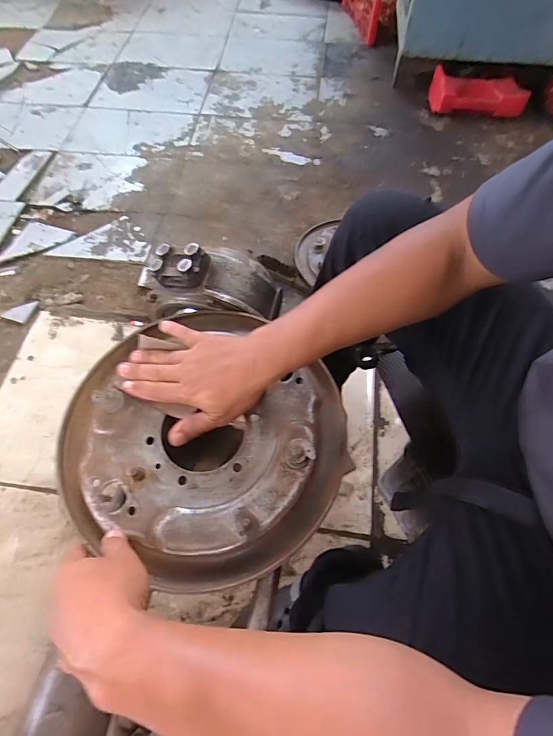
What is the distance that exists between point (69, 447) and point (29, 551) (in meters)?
0.421

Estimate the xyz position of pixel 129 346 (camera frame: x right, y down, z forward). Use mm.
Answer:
(-179, -26, 480)

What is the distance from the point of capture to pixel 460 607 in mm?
307

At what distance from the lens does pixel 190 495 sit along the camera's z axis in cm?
39.7

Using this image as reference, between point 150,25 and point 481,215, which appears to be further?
point 150,25

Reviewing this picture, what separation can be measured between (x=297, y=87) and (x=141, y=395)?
143.3 cm

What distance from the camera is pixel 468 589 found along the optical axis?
316 mm

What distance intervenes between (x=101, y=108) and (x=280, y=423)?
1.448m

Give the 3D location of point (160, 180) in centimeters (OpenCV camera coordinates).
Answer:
(-34.4, -55.7, 117.0)

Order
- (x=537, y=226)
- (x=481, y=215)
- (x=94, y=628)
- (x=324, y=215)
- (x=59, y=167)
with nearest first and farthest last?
(x=94, y=628) → (x=537, y=226) → (x=481, y=215) → (x=324, y=215) → (x=59, y=167)

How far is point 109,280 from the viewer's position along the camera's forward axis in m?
0.990

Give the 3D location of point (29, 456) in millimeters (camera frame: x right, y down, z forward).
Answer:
(-489, 175, 780)

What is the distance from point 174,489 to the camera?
0.400 m

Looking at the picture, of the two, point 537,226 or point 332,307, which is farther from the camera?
point 332,307

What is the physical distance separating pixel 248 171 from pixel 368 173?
14.19 inches

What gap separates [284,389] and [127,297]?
666 millimetres

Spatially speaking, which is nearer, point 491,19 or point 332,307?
point 332,307

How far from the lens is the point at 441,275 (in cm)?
34.0

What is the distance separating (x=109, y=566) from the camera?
0.296 m

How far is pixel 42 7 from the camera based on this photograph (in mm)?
1734

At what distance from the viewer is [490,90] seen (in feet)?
3.851

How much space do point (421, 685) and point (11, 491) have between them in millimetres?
794

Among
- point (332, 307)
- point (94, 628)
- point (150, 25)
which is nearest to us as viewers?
point (94, 628)
